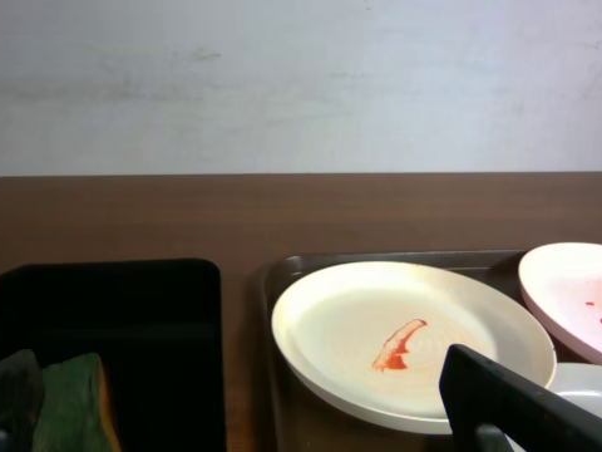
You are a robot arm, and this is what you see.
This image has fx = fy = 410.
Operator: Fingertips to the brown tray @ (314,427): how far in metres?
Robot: Approx. 0.197m.
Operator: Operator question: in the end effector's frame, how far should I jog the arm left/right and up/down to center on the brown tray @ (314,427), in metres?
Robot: 0.046m right, 0.159m down.
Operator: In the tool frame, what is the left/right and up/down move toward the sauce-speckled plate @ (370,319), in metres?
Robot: 0.102m right, 0.139m down.
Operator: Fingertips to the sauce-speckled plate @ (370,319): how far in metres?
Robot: Approx. 0.258m.
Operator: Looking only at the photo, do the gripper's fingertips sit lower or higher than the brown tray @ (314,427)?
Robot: Higher.
